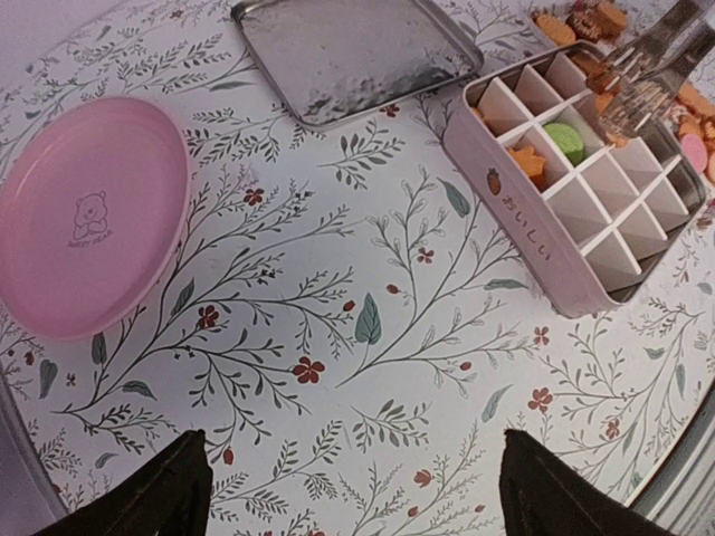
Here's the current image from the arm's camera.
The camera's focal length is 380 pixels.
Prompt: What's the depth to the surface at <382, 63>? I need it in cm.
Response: It's roughly 29.6 centimeters from the lens.

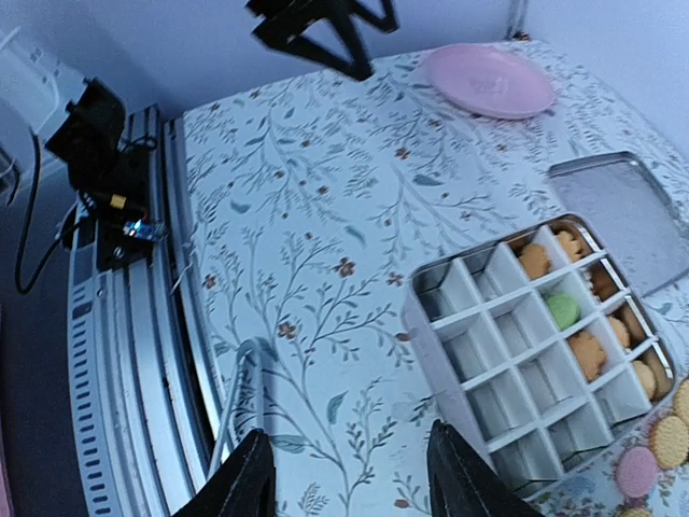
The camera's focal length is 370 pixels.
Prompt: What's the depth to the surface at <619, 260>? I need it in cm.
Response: It's roughly 30.9 centimeters from the lens.

